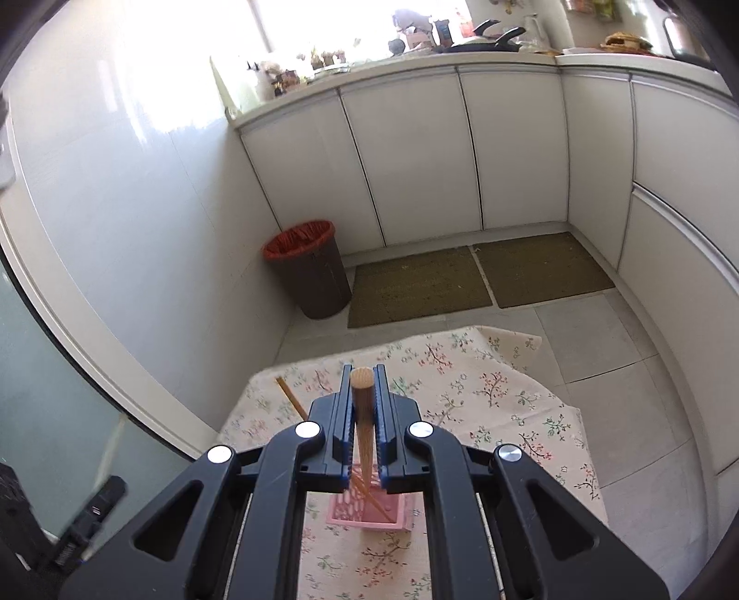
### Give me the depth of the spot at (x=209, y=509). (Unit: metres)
0.043

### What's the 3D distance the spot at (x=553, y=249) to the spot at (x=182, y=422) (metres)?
1.302

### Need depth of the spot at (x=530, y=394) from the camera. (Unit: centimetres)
35.5

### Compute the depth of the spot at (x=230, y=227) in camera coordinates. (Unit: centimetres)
80.1

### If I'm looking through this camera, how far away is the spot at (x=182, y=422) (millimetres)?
399

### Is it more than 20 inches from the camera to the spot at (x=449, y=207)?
yep

